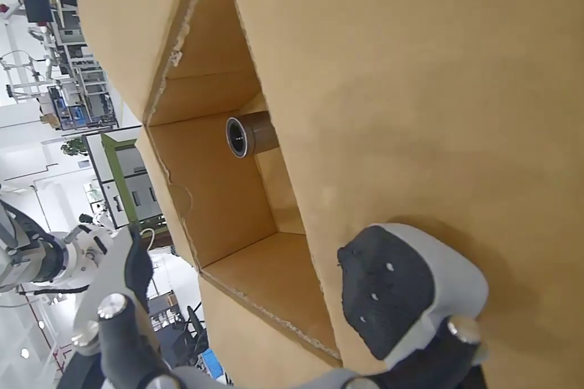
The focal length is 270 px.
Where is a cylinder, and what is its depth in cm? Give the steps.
Position in the image: (247, 134)
Edges: (245, 114), (256, 154)
Apparent size = sqrt((256 - 245)^2 + (154 - 114)^2) = 41 px
Physical size: about 4.8 cm
Distance = focal length * physical size / apparent size = 270 * 4.8 / 41 = 31.6 cm
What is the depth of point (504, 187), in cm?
7.4
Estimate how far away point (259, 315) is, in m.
0.24
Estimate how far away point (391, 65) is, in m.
0.08
